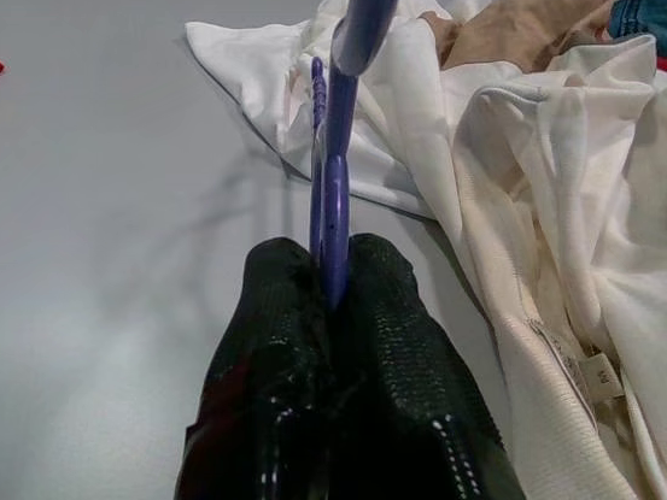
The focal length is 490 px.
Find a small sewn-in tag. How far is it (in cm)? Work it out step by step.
Pixel: (601, 378)
Opposite edges: (586, 383), (615, 372)
Size in the image = √((615 − 586)² + (383 − 372)²) = 31 px
Physical size ≈ 1.0 cm
Depth = focal length × physical size / size in the image = 490 × 1.0 / 31 = 15.8 cm
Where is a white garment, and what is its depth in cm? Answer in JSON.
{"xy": [539, 169], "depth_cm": 19.7}
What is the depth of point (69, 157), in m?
0.289
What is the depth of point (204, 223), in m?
0.248
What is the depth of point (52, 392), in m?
0.174
